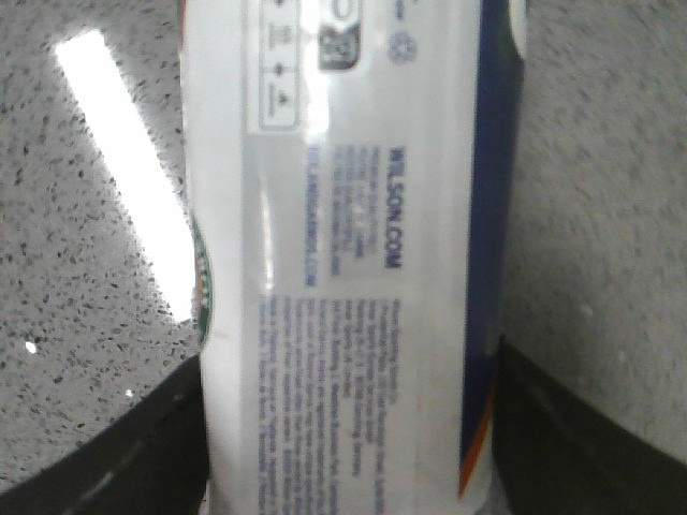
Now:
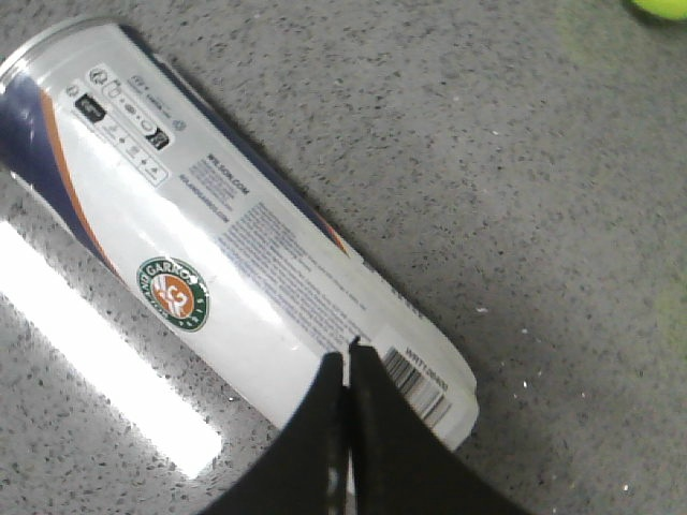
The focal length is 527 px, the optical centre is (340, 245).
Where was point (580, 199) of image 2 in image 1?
out of view
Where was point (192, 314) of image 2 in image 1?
moved
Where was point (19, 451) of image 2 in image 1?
[34, 235]
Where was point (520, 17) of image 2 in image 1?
out of view
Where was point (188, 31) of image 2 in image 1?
out of view
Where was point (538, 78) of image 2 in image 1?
out of view
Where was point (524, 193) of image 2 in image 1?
out of view
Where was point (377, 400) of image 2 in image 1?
on the gripper
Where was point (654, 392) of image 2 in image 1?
out of view
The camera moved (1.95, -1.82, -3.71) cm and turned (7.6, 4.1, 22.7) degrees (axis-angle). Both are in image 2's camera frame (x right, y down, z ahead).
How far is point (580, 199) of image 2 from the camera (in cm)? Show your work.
Match in image 1: out of view, so can't triangulate
Depth ≈ 28.6 cm
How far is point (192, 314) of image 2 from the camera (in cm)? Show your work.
Match in image 1: it moved, so can't triangulate
Depth ≈ 19.4 cm
